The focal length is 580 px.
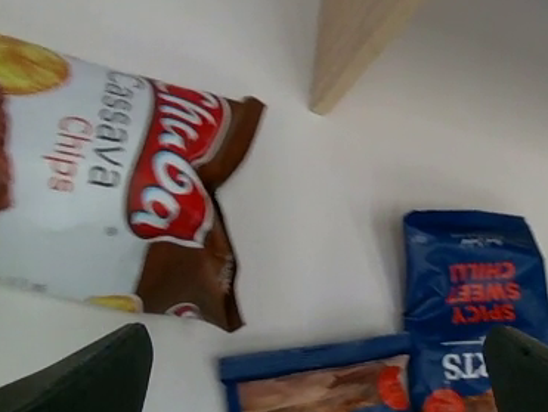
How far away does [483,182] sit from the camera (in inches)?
19.81

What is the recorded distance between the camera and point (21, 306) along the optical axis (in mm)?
347

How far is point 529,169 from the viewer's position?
0.53m

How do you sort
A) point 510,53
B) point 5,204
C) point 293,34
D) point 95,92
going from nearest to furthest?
1. point 5,204
2. point 95,92
3. point 293,34
4. point 510,53

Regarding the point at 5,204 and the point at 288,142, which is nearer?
the point at 5,204

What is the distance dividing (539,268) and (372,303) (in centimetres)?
13.8

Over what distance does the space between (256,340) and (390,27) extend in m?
0.22

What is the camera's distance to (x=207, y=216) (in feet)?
1.07

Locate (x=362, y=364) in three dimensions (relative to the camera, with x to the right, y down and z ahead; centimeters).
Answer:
(6.0, 10.7, 37.8)

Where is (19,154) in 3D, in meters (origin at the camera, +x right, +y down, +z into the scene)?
(-0.121, -0.024, 0.290)

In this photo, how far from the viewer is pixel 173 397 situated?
1.163 feet

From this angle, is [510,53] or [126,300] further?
[510,53]

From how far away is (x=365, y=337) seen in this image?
0.41 meters

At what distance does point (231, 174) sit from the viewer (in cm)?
38.3

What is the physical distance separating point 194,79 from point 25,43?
131mm

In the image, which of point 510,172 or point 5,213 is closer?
point 5,213

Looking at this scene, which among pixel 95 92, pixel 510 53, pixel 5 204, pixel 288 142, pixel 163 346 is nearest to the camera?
pixel 5 204

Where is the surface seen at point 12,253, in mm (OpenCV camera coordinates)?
(-132, 25, 303)

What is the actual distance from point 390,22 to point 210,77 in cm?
14.6

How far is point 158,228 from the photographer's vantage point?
31.5 centimetres

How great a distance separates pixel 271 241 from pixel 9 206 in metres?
0.18

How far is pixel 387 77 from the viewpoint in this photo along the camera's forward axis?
1.663 ft

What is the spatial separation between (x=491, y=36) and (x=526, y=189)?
0.16 meters
